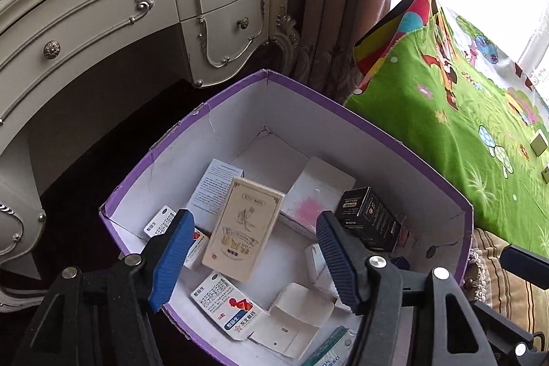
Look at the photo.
Input: The small white box at (224, 304) and the white cube box at (306, 124): which is further from the camera?
Output: white cube box
Input: What width must the gripper clear to close on the beige box at (248, 215)? Use millimetres. Number only.
Output: 53
Input: Please compute the straight-line distance between the black box at (361, 212) and the small white box at (224, 304). Use millimetres. Number only.
Output: 163
